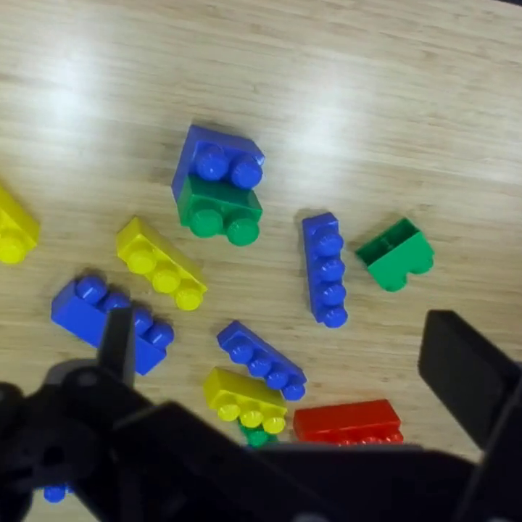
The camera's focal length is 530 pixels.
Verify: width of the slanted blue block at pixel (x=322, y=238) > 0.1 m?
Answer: No.
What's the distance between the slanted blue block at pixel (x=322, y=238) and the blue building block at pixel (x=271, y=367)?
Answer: 0.171 m.
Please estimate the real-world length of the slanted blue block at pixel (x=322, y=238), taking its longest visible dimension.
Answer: 0.126 m.
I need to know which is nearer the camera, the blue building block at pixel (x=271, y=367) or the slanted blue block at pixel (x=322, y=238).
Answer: The slanted blue block.
